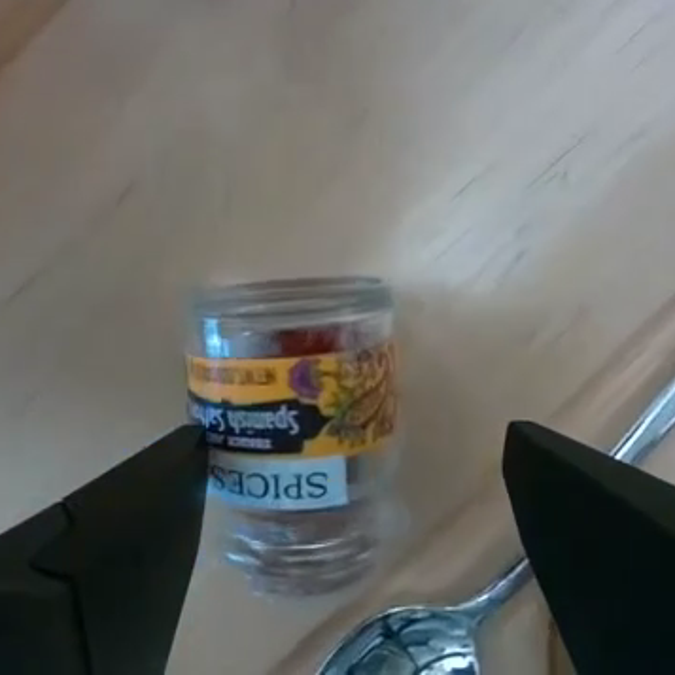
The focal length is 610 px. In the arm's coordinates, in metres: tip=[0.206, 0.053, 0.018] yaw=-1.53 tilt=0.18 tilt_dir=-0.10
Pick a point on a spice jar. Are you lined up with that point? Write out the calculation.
Spice jar: pixel (288, 433)
Going straight down, the gripper lands at: (358, 446)
Gap right in the image ≈ -0.013 m
Gap up in the image ≈ 0.005 m
Image right, in the arm's axes = (cos(yaw), sin(yaw)) = (cos(-1.53), sin(-1.53)) = (0.041, -0.999)
Image up, in the arm's axes = (-sin(yaw), cos(yaw)) = (0.999, 0.041)
Move = gap right × image right + gap up × image up = -0.013 × (0.041, -0.999) + 0.005 × (0.999, 0.041) = (0.004, 0.013) m
Goal = tip + move = (0.206, 0.053) + (0.004, 0.013) = (0.210, 0.066) m
Distance to move = √(0.004² + 0.013²) = 0.014 m
Lined up (within 0.02 m)? 0.014 < 0.02, so yes
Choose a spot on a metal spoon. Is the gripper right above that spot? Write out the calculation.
Metal spoon: pixel (638, 449)
Going straight down, the gripper lands at: (358, 446)
Gap right in the image ≈ 0.071 m
Gap up in the image ≈ -0.014 m
Image right, in the arm's axes = (cos(yaw), sin(yaw)) = (cos(-1.53), sin(-1.53)) = (0.041, -0.999)
Image up, in the arm's axes = (-sin(yaw), cos(yaw)) = (0.999, 0.041)
Move = gap right × image right + gap up × image up = 0.071 × (0.041, -0.999) + (-0.014) × (0.999, 0.041) = (-0.011, -0.072) m
Goal = tip + move = (0.206, 0.053) + (-0.011, -0.072) = (0.195, -0.019) m
Distance to move = √((-0.011)² + (-0.072)²) = 0.073 m
Lined up (within 0.02 m)? 0.073 ≥ 0.02, so no
